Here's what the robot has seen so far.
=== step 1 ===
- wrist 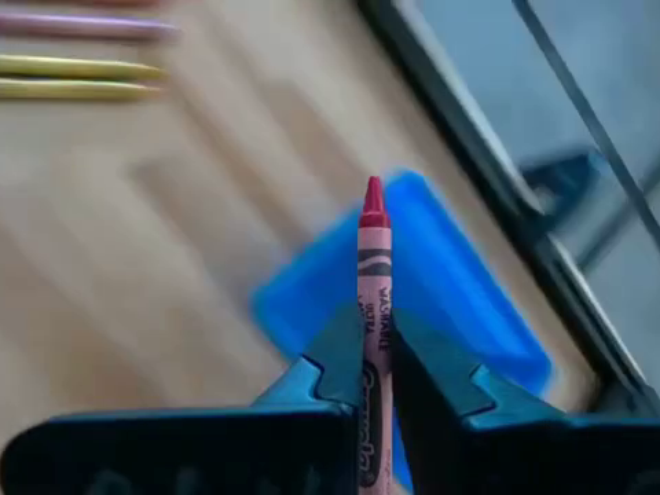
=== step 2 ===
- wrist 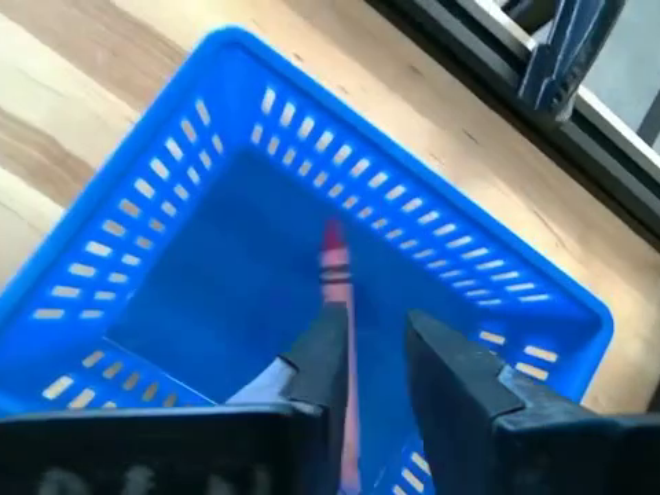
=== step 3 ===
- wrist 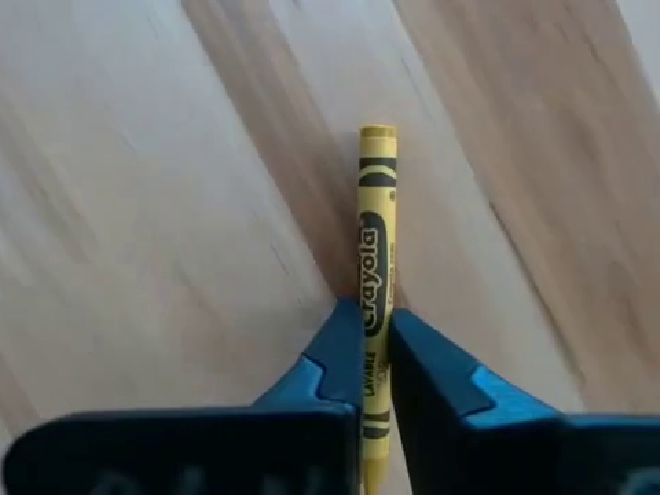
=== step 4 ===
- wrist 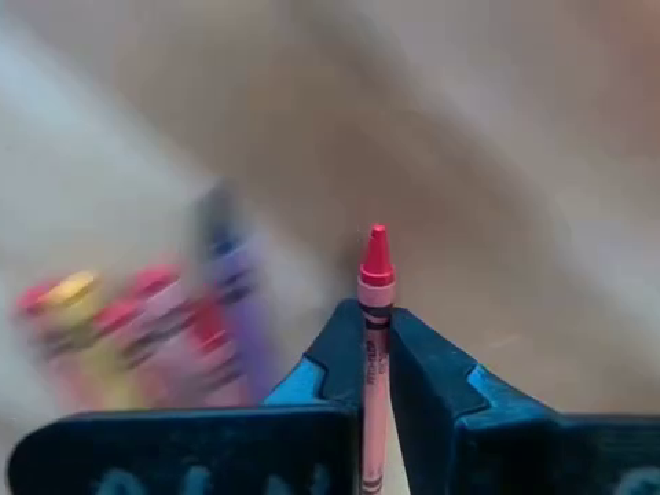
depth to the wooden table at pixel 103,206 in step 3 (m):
0.105
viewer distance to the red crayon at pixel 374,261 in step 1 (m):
0.109
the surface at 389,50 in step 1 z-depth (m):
0.302
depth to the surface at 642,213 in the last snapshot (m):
0.104
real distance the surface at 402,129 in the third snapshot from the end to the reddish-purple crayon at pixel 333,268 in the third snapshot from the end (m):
0.067
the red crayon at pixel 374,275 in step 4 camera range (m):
0.100
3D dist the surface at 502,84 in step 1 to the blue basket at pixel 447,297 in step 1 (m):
1.416
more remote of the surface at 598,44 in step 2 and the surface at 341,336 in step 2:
surface at 598,44 in step 2
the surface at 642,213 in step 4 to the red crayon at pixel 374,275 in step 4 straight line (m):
0.067
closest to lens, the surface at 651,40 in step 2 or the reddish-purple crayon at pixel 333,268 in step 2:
reddish-purple crayon at pixel 333,268 in step 2
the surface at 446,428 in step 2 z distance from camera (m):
0.077
